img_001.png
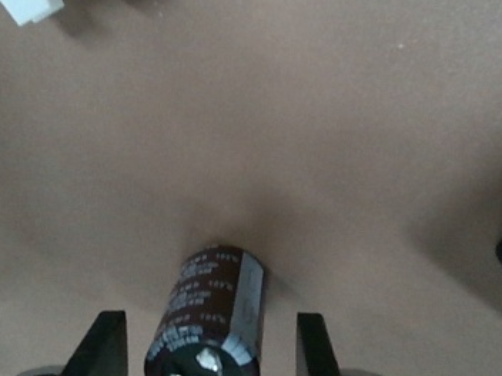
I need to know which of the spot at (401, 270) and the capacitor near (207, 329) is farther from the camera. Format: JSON {"estimate": "spot at (401, 270)"}
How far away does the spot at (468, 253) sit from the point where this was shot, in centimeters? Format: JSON {"estimate_cm": 17.6}
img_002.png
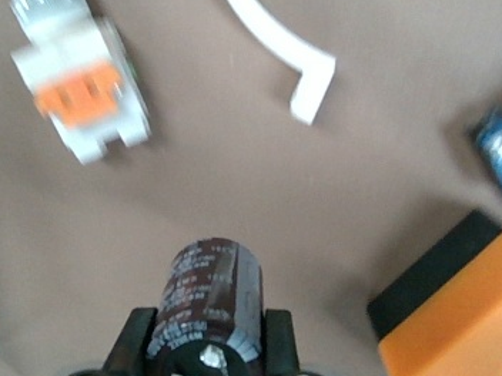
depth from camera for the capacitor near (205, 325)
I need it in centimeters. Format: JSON {"estimate_cm": 13.8}
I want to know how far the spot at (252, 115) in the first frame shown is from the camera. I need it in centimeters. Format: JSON {"estimate_cm": 16.5}
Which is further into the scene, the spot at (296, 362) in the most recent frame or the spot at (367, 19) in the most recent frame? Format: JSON {"estimate": "spot at (367, 19) in the most recent frame"}
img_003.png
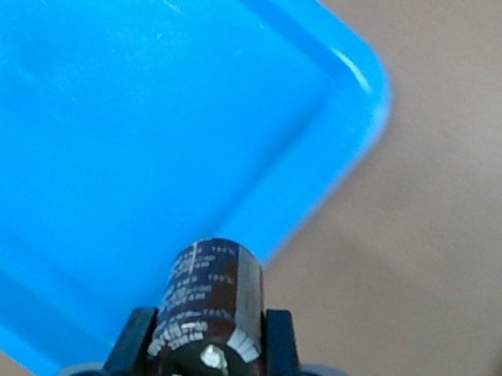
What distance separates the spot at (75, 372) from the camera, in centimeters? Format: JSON {"estimate_cm": 12.5}
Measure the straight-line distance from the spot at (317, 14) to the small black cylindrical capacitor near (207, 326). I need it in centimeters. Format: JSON {"estimate_cm": 18.2}
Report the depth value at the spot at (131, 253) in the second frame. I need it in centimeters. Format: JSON {"estimate_cm": 26.8}
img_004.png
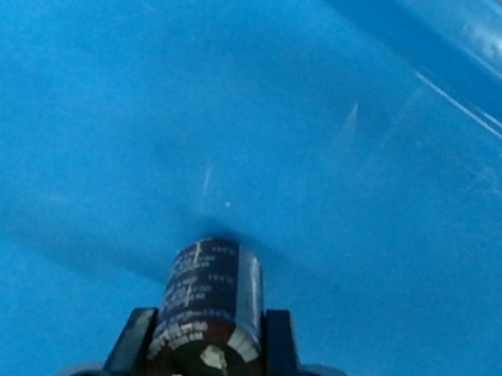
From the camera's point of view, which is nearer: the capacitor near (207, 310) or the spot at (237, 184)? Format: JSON {"estimate": "capacitor near (207, 310)"}
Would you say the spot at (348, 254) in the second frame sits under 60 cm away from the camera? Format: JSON {"estimate": true}
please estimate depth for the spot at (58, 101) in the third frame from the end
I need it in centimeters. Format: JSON {"estimate_cm": 21.6}
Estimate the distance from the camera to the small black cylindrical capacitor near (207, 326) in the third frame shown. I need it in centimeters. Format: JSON {"estimate_cm": 13.8}
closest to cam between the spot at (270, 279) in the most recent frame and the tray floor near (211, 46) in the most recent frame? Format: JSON {"estimate": "tray floor near (211, 46) in the most recent frame"}
